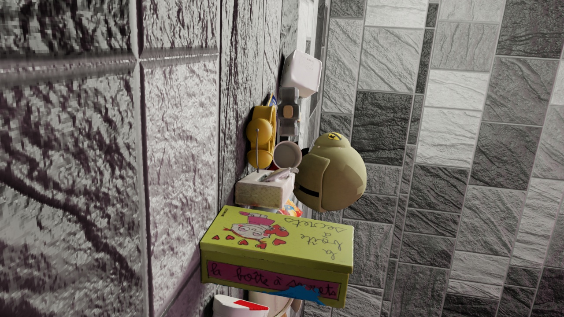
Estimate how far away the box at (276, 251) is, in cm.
62.4
